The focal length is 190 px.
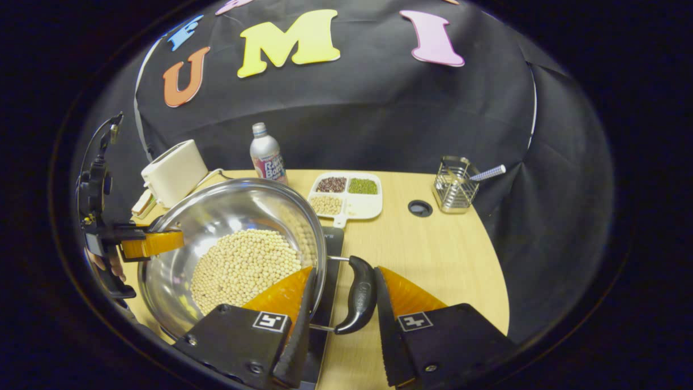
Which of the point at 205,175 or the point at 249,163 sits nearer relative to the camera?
the point at 205,175

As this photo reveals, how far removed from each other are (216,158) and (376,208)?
28.90 inches

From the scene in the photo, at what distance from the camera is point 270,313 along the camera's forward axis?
2.53 inches

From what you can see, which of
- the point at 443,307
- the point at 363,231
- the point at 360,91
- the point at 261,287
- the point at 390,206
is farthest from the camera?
the point at 360,91

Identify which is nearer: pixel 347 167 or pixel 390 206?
pixel 390 206

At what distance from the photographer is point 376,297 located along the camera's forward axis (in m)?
0.106

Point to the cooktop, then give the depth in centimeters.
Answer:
(332,244), 25.9 centimeters

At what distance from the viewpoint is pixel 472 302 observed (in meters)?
0.177

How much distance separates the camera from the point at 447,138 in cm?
51.4

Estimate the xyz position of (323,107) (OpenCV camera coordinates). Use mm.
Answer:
(-72, -312, 511)

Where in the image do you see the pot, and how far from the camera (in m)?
[221,208], 0.244 m

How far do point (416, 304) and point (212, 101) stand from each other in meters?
0.848

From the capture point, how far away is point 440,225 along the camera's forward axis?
321mm

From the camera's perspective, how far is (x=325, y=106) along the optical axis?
50.7cm

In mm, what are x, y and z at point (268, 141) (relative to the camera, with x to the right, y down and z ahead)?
(-160, -125, 336)

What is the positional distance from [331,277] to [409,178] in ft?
1.161

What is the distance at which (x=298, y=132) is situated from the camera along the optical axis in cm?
57.3

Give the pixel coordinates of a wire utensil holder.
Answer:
(453, 191)

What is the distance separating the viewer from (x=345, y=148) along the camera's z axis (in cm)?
59.7

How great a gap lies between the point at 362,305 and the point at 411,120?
565 mm
